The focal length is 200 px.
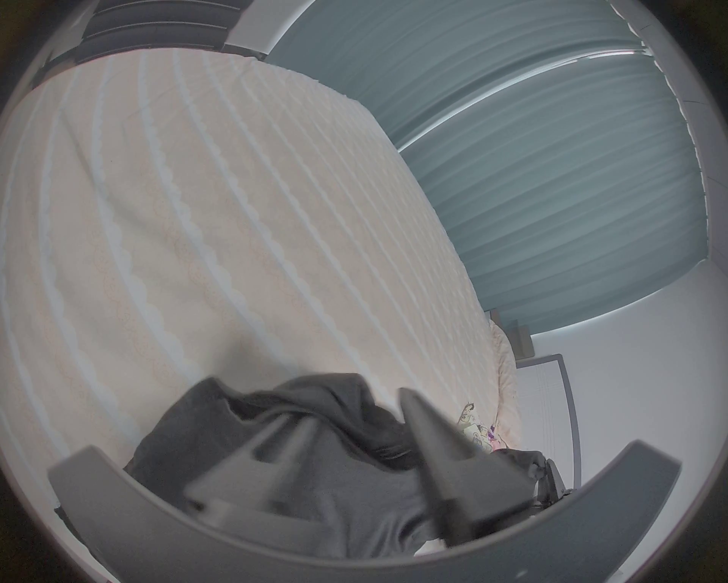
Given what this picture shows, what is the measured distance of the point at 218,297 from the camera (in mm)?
166

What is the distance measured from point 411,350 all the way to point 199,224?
1.301 ft

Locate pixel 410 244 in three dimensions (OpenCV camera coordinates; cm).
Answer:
(13.7, -13.8, 55.5)

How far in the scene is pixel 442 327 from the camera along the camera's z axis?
0.540 meters

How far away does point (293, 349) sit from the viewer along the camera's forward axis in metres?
0.209

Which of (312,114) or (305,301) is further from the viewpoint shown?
(312,114)

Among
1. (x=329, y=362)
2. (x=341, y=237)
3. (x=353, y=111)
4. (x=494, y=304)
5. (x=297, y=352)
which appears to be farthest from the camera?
(x=494, y=304)

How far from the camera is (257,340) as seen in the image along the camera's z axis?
0.598ft

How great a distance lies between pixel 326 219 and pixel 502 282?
149.3 centimetres

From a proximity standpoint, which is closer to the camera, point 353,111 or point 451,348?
point 451,348

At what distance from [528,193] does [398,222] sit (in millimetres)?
1090

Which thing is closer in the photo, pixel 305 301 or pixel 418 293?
pixel 305 301

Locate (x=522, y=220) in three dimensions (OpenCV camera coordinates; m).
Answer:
(1.039, -0.464, 1.023)

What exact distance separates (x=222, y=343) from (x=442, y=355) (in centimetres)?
49.1

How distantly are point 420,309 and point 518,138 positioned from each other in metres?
1.269

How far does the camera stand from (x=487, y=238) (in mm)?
1197

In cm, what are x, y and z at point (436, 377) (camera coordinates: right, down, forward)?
(17.5, 20.3, 43.0)

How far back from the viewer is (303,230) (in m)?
0.274

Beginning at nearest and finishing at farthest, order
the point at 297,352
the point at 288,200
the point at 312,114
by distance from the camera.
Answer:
the point at 297,352
the point at 288,200
the point at 312,114

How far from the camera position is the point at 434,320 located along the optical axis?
20.13 inches

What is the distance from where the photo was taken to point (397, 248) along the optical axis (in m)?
0.475

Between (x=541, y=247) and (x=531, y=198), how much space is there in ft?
1.128

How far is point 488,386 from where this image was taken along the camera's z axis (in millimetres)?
760
